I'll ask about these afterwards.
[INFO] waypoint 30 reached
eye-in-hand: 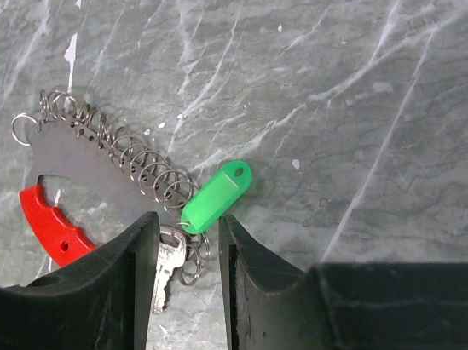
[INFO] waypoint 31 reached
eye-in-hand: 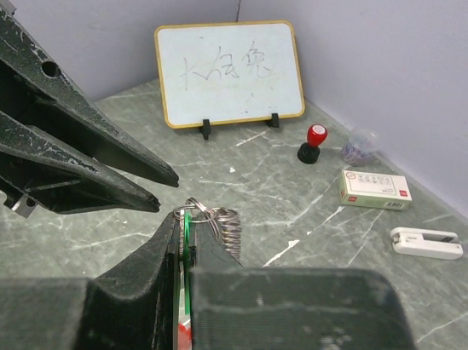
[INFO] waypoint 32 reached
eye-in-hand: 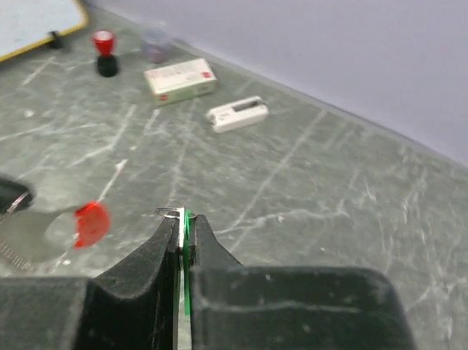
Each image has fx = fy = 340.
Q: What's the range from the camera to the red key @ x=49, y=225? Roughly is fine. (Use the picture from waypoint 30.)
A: Along the camera's viewing axis, the red key @ x=49, y=225 is 9 inches out.
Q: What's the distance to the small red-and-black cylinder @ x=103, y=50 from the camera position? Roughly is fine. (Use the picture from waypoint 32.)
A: The distance between the camera and the small red-and-black cylinder @ x=103, y=50 comes out to 22 inches.
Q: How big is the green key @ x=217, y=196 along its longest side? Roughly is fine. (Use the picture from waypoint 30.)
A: Measured end to end, the green key @ x=217, y=196 is approximately 2 inches.
